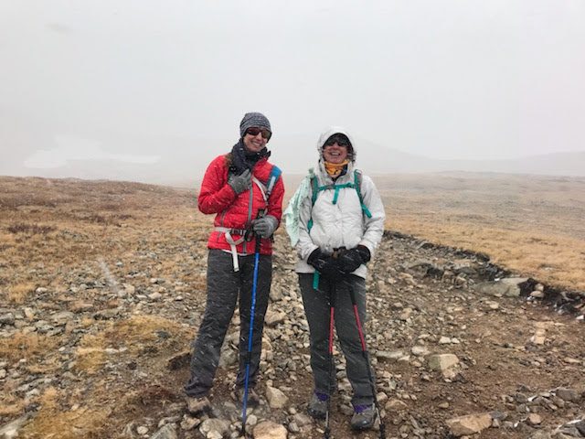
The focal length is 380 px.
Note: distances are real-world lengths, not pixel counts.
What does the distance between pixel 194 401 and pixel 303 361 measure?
2334 millimetres

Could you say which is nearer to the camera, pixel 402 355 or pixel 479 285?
pixel 402 355

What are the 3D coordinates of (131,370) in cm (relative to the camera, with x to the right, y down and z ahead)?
(-249, 233, 586)

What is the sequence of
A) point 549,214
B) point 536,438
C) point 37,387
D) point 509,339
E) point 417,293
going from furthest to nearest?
point 549,214 > point 417,293 > point 509,339 > point 37,387 > point 536,438

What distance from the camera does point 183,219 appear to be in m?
23.2

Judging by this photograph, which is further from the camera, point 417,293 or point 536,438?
point 417,293

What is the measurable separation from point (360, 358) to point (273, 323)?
3198 millimetres

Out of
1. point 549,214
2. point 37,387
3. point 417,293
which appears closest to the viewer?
point 37,387

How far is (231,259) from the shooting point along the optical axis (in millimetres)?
5059

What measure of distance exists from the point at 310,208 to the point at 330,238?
0.50m

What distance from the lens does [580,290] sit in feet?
32.6

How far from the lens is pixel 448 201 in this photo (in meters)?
53.4

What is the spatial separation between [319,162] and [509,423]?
14.3 feet

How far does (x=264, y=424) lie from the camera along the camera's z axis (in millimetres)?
4801

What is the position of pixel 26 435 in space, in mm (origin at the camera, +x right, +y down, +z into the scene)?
(-3081, 2508, 4406)

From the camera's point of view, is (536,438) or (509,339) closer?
(536,438)

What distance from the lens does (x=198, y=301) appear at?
9.10 meters

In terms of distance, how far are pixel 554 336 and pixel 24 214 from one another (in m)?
23.6

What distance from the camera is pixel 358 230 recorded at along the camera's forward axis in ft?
16.3

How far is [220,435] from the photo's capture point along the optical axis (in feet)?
14.9

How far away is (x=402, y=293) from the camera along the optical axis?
10859mm

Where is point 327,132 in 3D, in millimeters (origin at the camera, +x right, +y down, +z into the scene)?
(463, -1147, 4992)

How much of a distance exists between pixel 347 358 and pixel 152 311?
504 centimetres
